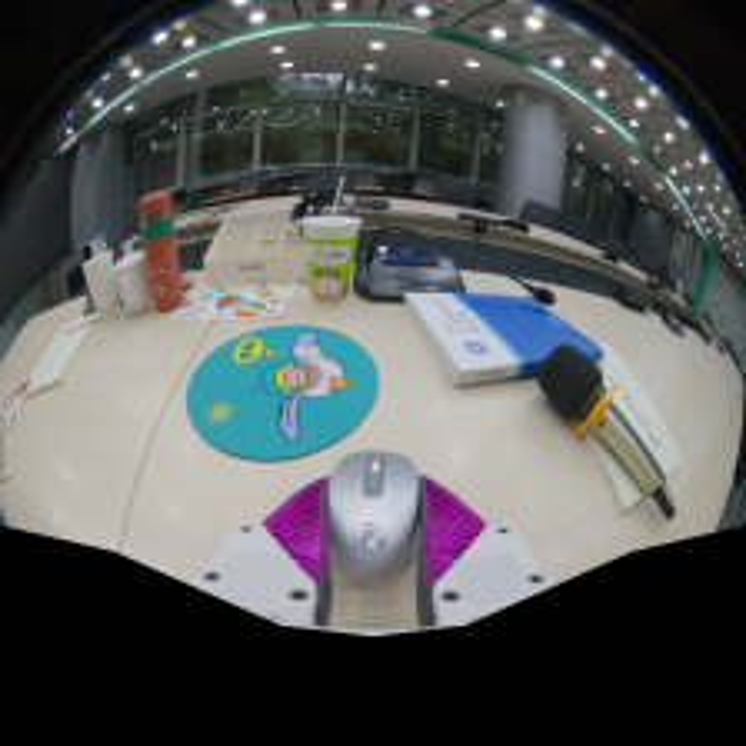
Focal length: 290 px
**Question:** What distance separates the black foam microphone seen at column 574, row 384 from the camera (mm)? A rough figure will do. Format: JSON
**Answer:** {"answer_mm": 256}

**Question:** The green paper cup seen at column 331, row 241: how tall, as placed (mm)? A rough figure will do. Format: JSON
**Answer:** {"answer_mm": 134}

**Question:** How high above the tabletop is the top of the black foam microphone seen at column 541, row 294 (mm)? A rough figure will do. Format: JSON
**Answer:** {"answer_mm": 60}

